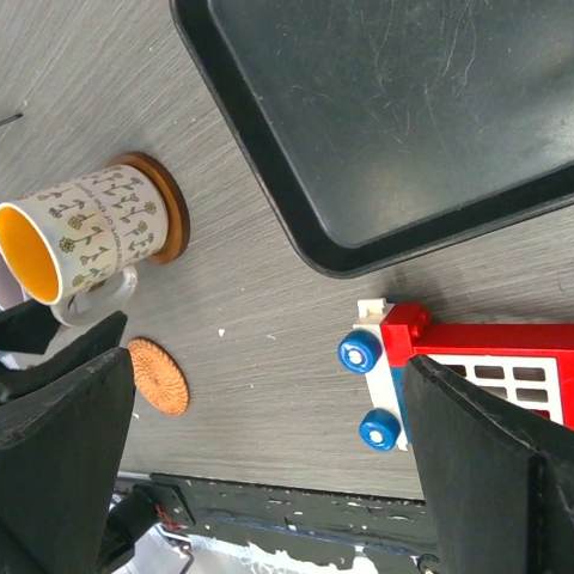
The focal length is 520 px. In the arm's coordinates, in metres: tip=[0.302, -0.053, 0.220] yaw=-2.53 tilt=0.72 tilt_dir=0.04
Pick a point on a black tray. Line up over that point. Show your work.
Black tray: at (433, 118)
Spot straight below the gripper: (485, 180)
Offset right in the image: about -0.036 m
Offset up in the image: about 0.030 m
Image right, in the arm's axes = (cos(yaw), sin(yaw)) = (cos(-2.53), sin(-2.53)) = (-0.819, -0.574)
Image up, in the arm's axes = (-sin(yaw), cos(yaw)) = (0.574, -0.819)
Move = offset right * image right + offset up * image up = -0.036 * (-0.819, -0.574) + 0.030 * (0.574, -0.819) = (0.047, -0.004) m
Goal = tip + move = (0.302, -0.053) + (0.047, -0.004) = (0.349, -0.057) m
Distance to move = sqrt(0.047^2 + (-0.004)^2) = 0.047 m
Lined up before moving (within 0.02 m)? 0.047 >= 0.02, so no
